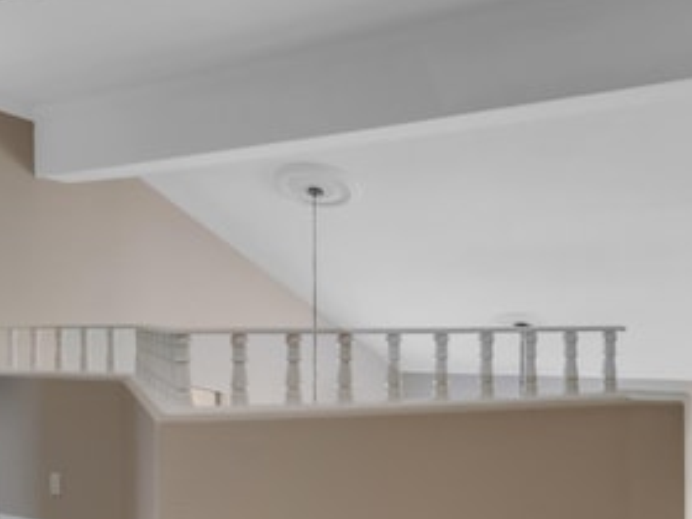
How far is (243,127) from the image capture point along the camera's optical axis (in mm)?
4064

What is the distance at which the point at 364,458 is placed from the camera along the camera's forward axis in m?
2.41

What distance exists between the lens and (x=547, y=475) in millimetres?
2635

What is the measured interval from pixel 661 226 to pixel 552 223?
0.61 m

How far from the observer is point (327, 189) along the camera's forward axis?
201 inches

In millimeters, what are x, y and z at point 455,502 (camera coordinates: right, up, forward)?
(361, -810, 2507)

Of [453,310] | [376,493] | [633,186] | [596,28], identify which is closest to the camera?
[376,493]

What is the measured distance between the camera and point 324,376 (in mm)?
6910

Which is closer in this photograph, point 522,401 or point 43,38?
point 522,401

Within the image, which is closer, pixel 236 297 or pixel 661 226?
pixel 661 226

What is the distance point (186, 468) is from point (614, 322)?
435 centimetres

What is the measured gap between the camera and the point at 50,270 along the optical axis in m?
4.84

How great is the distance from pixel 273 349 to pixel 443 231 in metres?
1.88

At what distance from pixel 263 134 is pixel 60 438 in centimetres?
185

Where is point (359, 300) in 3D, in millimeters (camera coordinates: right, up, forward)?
(103, -361, 6466)

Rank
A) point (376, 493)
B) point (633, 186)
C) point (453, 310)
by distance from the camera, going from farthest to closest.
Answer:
point (453, 310), point (633, 186), point (376, 493)

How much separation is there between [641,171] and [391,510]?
2.65m

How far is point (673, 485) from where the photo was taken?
8.90 ft

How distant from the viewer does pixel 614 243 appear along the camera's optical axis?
4921 mm

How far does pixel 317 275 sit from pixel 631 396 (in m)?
3.77

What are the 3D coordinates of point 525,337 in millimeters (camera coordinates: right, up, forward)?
(629, -285, 2752)

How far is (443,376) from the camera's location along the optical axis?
258 centimetres

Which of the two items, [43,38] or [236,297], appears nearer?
[43,38]
